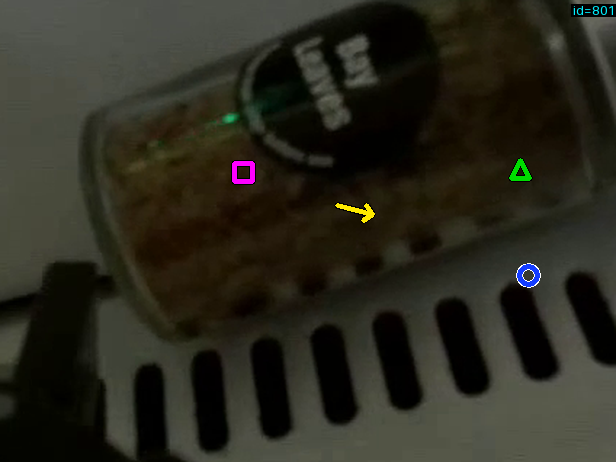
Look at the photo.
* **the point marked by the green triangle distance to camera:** 16.7 cm
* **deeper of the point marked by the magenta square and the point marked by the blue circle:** The point marked by the blue circle
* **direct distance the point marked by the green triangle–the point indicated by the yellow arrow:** 2.3 cm
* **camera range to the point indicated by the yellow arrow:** 16.6 cm
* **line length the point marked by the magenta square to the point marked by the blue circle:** 5.9 cm
